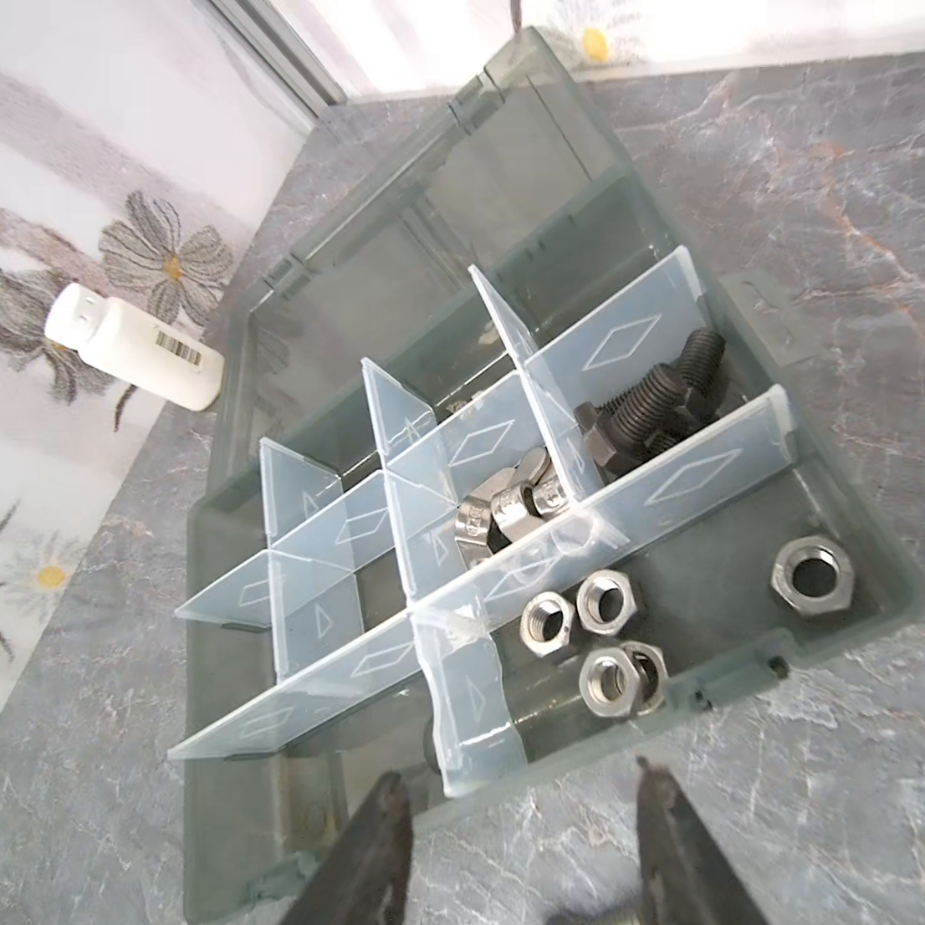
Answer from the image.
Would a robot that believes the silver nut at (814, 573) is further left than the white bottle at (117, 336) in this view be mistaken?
Yes.
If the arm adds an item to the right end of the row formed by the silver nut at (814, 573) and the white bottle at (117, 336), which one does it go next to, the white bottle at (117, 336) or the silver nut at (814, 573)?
The silver nut.
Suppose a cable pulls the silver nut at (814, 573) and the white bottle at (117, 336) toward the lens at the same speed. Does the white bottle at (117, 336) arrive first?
No.
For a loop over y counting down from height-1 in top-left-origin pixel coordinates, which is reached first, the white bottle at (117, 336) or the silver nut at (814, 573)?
The silver nut.
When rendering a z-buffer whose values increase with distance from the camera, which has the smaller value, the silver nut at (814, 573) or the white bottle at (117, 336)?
The silver nut.
